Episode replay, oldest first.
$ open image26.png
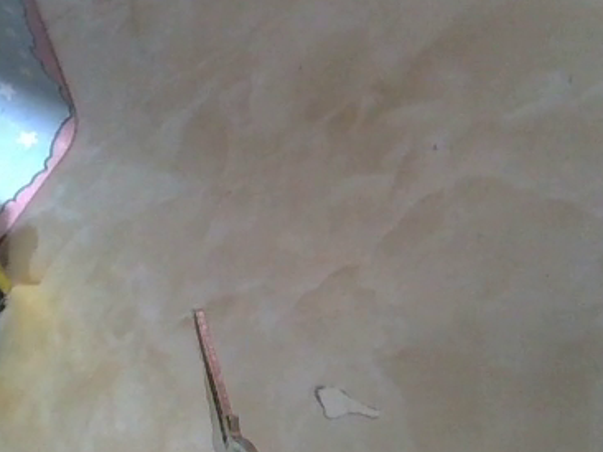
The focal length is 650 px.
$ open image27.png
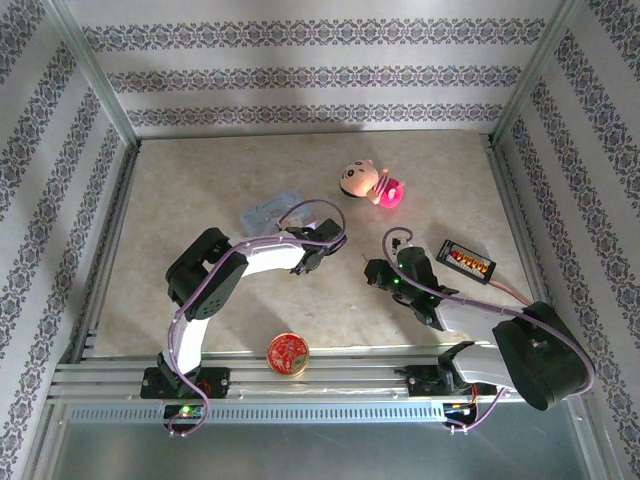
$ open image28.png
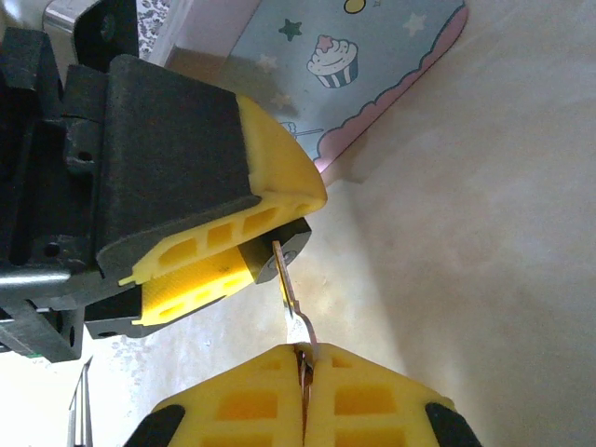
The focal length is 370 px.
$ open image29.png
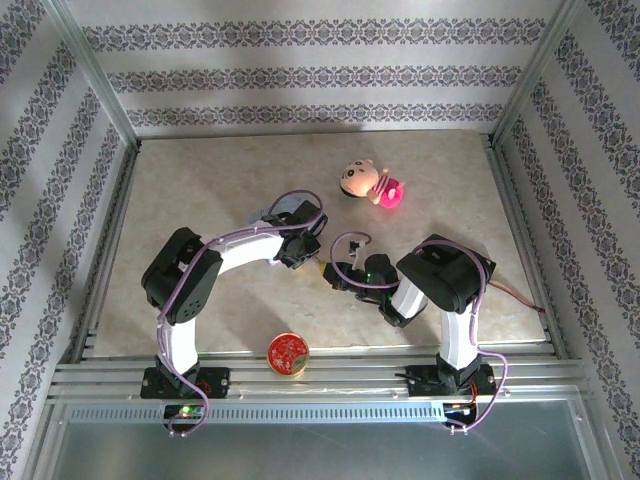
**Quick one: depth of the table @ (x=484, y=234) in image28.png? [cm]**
9.0

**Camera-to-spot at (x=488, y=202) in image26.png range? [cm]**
13.4

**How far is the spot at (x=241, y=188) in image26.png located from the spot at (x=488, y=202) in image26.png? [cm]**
6.9

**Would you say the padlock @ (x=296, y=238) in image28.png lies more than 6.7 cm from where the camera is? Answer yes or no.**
Yes

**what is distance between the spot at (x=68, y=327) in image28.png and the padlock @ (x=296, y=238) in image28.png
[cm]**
7.4

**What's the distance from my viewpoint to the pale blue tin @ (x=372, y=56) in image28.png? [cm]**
11.9

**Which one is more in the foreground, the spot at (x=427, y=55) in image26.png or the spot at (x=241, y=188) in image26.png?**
spot at (x=427, y=55) in image26.png

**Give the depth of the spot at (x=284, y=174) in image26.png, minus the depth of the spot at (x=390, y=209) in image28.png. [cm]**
4.9

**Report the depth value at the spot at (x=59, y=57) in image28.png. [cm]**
11.7

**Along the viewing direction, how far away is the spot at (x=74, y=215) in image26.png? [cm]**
22.5

